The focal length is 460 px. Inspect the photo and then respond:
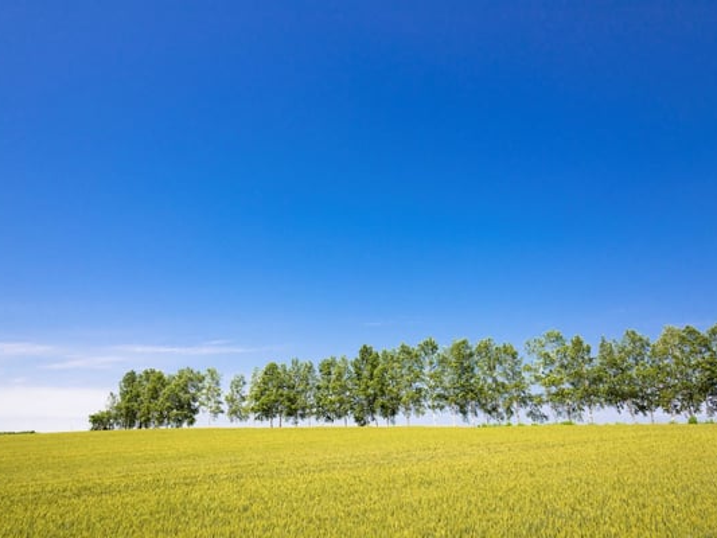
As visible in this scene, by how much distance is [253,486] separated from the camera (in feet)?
47.8

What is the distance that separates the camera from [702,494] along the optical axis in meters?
11.2

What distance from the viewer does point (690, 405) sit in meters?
72.9

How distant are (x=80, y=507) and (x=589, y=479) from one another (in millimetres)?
14483

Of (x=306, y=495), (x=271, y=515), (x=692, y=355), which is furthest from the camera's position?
(x=692, y=355)

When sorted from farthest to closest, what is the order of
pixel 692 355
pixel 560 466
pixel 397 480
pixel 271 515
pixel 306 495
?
pixel 692 355 → pixel 560 466 → pixel 397 480 → pixel 306 495 → pixel 271 515

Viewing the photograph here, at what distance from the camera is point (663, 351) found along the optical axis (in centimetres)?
7621

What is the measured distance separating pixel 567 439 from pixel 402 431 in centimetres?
2938

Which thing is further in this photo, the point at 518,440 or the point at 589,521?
the point at 518,440

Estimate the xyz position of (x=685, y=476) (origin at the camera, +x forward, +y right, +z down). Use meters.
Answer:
(13.94, 9.67, 6.16)

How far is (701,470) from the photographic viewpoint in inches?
598

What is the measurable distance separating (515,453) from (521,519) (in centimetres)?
1549

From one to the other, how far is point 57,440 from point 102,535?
58666 millimetres

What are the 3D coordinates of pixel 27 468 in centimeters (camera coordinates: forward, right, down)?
(2268, -1680, 1013)

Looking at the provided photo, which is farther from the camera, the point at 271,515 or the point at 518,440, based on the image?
the point at 518,440

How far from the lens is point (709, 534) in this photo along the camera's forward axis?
792 centimetres

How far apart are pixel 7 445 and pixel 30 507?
4487 cm

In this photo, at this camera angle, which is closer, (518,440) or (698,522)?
(698,522)

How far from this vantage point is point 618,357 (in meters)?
80.0

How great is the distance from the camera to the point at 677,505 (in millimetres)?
10089

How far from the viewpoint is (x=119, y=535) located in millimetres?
8803

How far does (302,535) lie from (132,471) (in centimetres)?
1553

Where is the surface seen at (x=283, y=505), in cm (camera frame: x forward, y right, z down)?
(1128, -188, 584)
